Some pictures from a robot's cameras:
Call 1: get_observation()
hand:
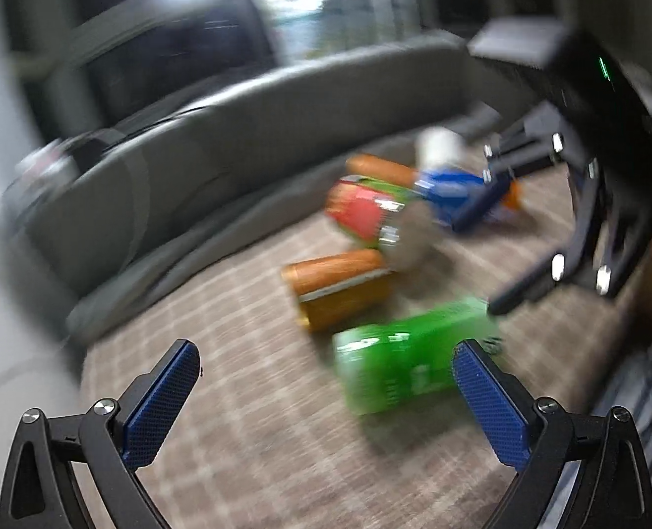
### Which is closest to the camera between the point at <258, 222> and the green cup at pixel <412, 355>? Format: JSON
{"value": "green cup at pixel <412, 355>"}

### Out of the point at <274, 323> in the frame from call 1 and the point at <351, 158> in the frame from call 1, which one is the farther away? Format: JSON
{"value": "point at <351, 158> in the frame from call 1"}

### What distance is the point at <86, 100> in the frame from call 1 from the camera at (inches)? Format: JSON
{"value_in": 27.3}

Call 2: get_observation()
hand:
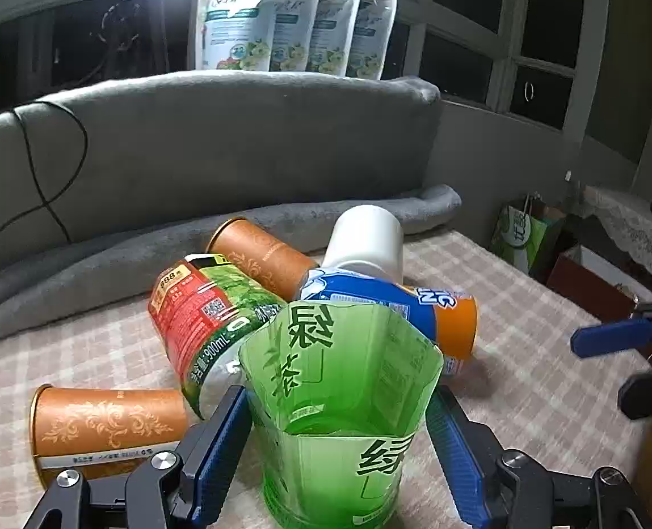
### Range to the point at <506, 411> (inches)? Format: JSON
{"value_in": 8.4}

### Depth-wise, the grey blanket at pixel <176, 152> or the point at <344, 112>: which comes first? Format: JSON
{"value": "grey blanket at pixel <176, 152>"}

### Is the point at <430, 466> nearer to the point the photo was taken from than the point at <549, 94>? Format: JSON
{"value": true}

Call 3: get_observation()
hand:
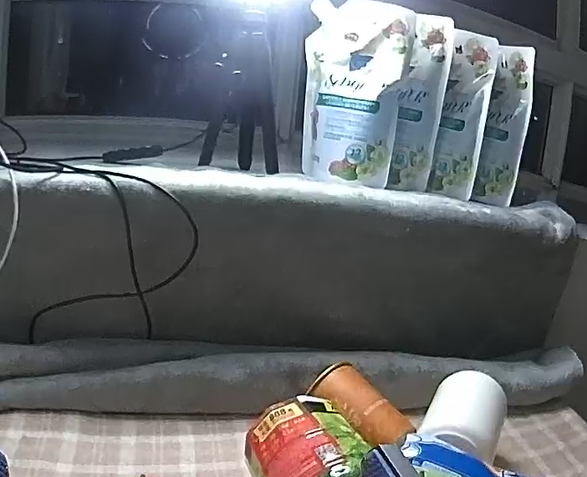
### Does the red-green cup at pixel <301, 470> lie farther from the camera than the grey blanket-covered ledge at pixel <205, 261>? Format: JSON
{"value": false}

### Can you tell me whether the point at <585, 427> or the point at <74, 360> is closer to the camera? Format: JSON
{"value": "point at <74, 360>"}

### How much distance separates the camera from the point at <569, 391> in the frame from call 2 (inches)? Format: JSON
{"value_in": 9.0}

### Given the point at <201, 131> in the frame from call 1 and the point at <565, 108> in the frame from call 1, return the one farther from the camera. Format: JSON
{"value": "point at <201, 131> in the frame from call 1"}

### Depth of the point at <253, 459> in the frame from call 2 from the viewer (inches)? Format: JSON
{"value_in": 7.0}

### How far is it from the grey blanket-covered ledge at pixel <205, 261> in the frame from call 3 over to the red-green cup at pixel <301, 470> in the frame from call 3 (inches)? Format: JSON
{"value_in": 8.4}

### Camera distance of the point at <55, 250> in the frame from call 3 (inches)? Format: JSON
{"value_in": 15.6}

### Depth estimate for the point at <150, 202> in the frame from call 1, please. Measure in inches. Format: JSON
{"value_in": 14.0}

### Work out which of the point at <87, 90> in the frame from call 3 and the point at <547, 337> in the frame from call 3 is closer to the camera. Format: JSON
{"value": "point at <547, 337> in the frame from call 3"}

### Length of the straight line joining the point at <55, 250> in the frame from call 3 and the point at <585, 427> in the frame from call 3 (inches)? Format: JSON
{"value_in": 22.6}

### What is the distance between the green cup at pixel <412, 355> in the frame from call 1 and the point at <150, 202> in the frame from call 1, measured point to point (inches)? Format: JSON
{"value_in": 14.4}

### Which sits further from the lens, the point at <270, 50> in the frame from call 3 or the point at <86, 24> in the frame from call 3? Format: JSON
{"value": "point at <86, 24> in the frame from call 3"}

